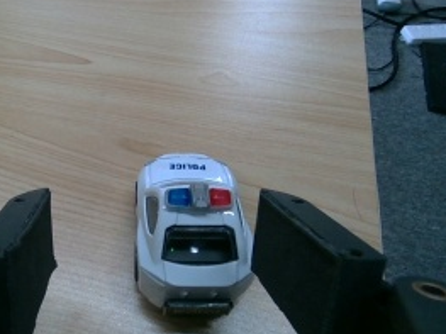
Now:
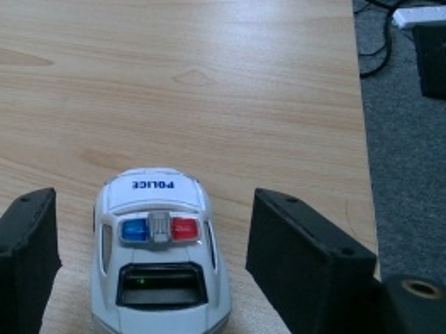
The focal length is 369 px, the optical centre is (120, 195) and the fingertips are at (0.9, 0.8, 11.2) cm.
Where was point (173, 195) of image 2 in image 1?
[206, 175]
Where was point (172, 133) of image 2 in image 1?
[199, 126]
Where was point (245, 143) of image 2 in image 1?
[264, 137]
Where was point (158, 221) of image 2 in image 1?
[198, 190]
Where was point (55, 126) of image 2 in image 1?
[95, 117]
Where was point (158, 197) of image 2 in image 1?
[193, 176]
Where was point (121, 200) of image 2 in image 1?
[161, 178]
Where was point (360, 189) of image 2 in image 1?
[366, 179]
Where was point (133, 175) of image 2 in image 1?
[169, 158]
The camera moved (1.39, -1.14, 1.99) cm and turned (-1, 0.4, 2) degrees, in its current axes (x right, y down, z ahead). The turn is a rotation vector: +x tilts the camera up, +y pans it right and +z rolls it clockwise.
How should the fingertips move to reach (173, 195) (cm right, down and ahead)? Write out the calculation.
In image 1: (206, 175)
Lens distortion: small
Corrected for the turn = (206, 175) rotated by (1, -0.4, -2) degrees = (203, 166)
Disparity in x = 203 - 173 = 30 px
Pixels from centre = 203 - 120 = 83 px
Depth = (focal length * move right - pixels from centre * move ahead) / disparity = (369 * 1.39 - 83 * 1.99) / 30 = (512.91 - 165.17) / 30 = 347.74 / 30 = 11.6 cm
Right of the camera = (x - centre x) * depth / focal length = (173 - 120) * 11.6 / 369 = 1.7 cm
Down from the camera = (y - centre y) * depth / focal length = (195 - 195) * 11.6 / 369 = 0.0 cm
From the fingertips = (right, down, depth) - fingertips = (1.7, 0.0, 11.6) - (0.9, 0.8, 11.2) = (0.8, -0.8, 0.4) cm
Between the fingers? maybe
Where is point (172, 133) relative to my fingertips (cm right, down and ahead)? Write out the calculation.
In image 1: (199, 126)
Lens distortion: small
Corrected for the turn = (199, 126) rotated by (1, -0.4, -2) degrees = (194, 117)
Disparity in x = 194 - 172 = 22 px
Pixels from centre = 194 - 120 = 74 px
Depth = (focal length * move right - pixels from centre * move ahead) / disparity = (369 * 1.39 - 74 * 1.99) / 22 = (512.91 - 147.26) / 22 = 365.65 / 22 = 16.6 cm
Right of the camera = (x - centre x) * depth / focal length = (172 - 120) * 16.6 / 369 = 2.3 cm
Down from the camera = (y - centre y) * depth / focal length = (133 - 195) * 16.6 / 369 = -2.8 cm
From the fingertips = (right, down, depth) - fingertips = (2.3, -2.8, 16.6) - (0.9, 0.8, 11.2) = (1.4, -3.6, 5.4) cm
Between the fingers? no
